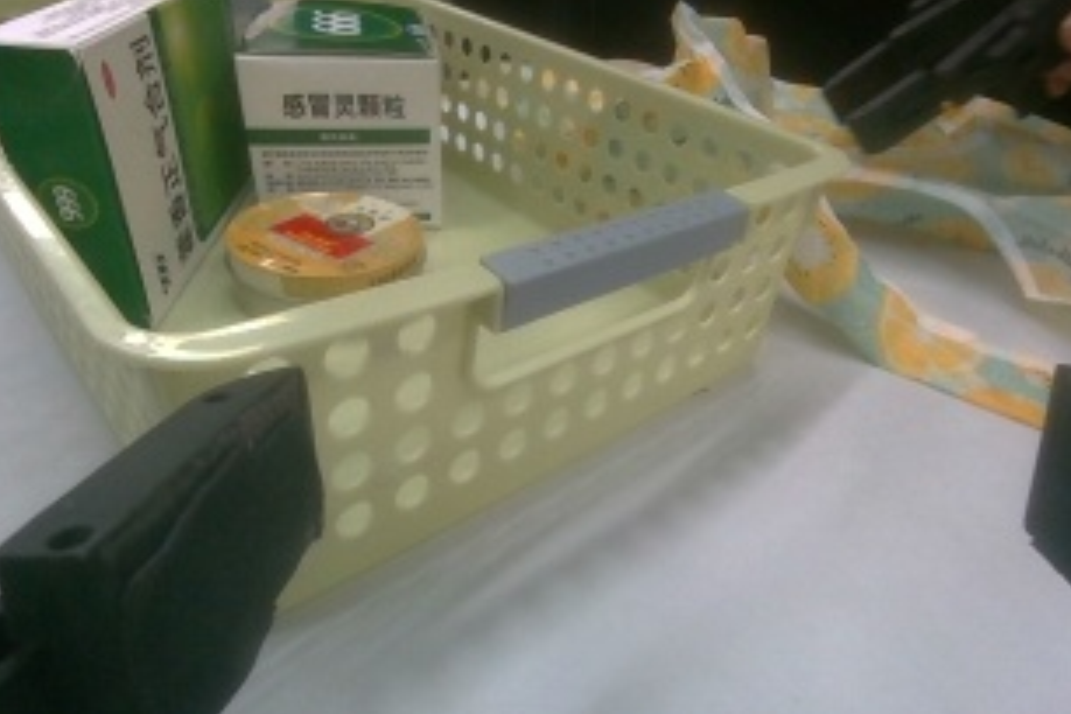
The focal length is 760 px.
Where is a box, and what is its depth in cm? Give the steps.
Location: (341, 68)
Endpoints: (246, 110), (439, 110)
Apparent size = 439 − 246 = 193 px
True size ≈ 7.3 cm
Depth = focal length × true size ÷ apparent size = 760 × 7.3 ÷ 193 = 28.7 cm
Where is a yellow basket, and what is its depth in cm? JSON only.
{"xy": [463, 404], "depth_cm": 17.6}
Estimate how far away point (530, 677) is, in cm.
17.1
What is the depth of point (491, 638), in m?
0.178
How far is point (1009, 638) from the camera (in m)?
0.194
